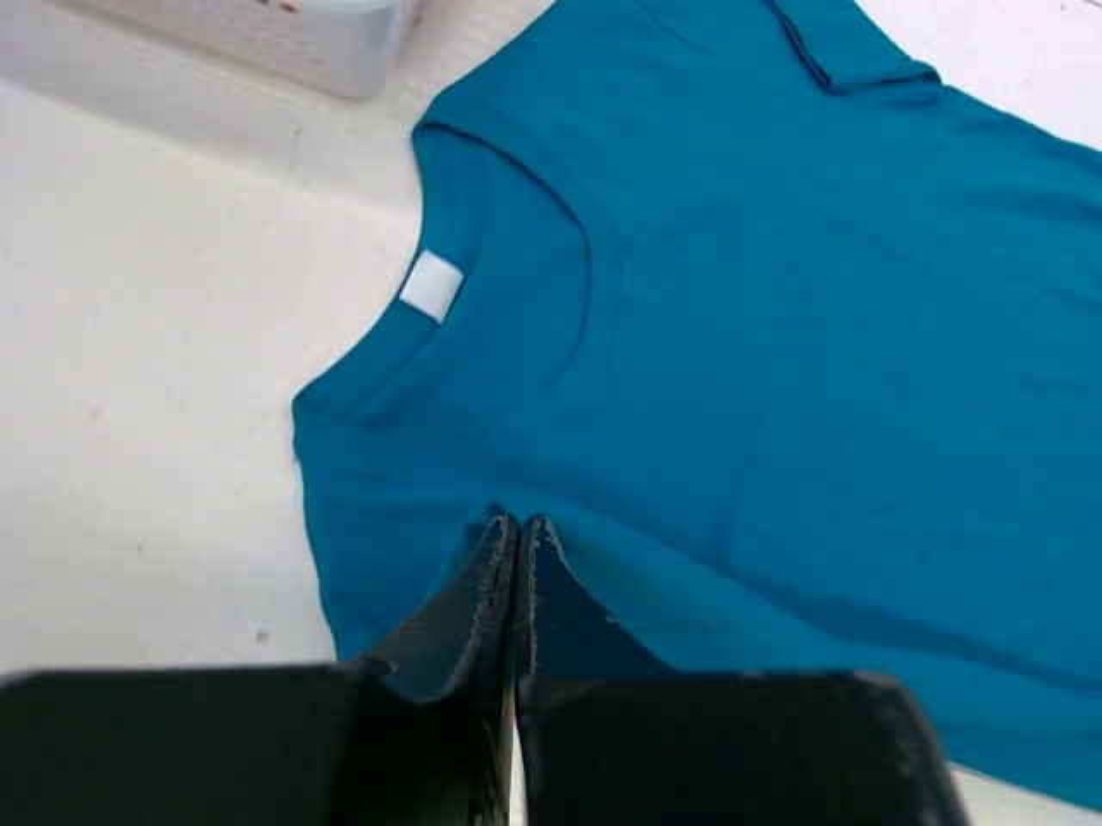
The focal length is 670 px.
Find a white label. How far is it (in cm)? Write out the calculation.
Pixel: (434, 283)
Endpoints: (418, 309), (447, 261)
Apparent size = √((447 − 418)² + (309 − 261)²) = 56 px
Physical size ≈ 2.7 cm
Depth = focal length × physical size / apparent size = 670 × 2.7 / 56 = 32.3 cm
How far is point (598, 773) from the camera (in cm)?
3.1
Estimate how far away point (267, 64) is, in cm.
31.3
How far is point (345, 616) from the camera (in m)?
0.273
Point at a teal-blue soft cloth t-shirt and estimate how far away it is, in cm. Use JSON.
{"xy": [767, 336], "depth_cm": 33.0}
